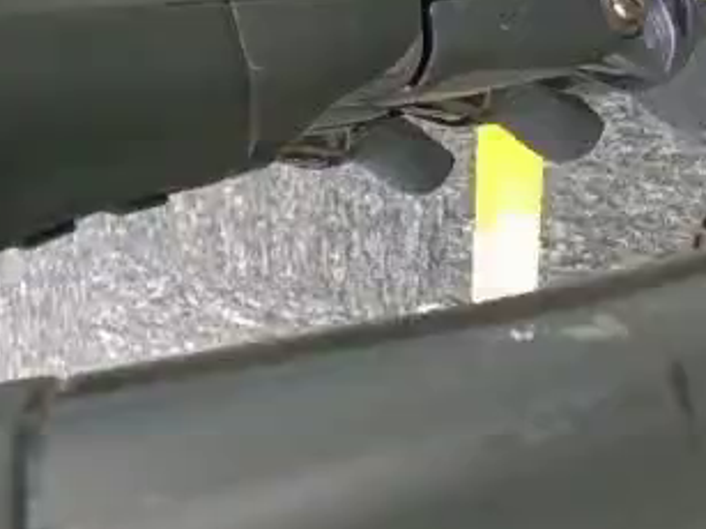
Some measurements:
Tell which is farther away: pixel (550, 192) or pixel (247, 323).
pixel (247, 323)

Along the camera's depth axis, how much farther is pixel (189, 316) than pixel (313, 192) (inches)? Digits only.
4.6

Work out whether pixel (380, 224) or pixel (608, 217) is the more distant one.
pixel (380, 224)

